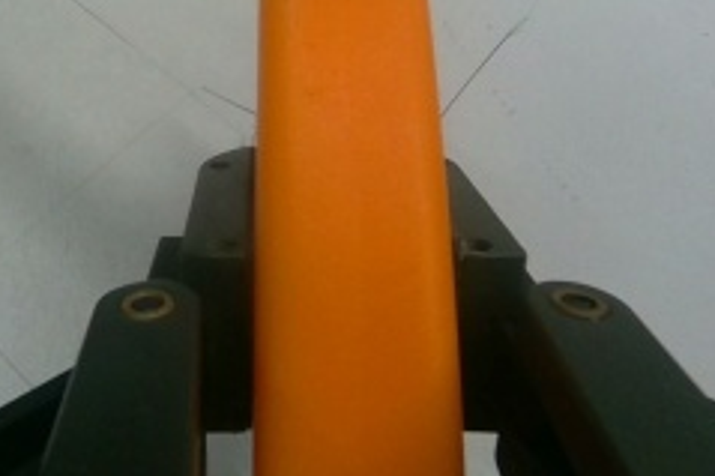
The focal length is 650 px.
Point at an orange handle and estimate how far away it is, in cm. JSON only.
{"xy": [357, 360], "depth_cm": 7.1}
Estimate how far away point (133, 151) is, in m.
0.197
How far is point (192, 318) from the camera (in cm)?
7.0
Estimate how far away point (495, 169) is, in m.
0.210
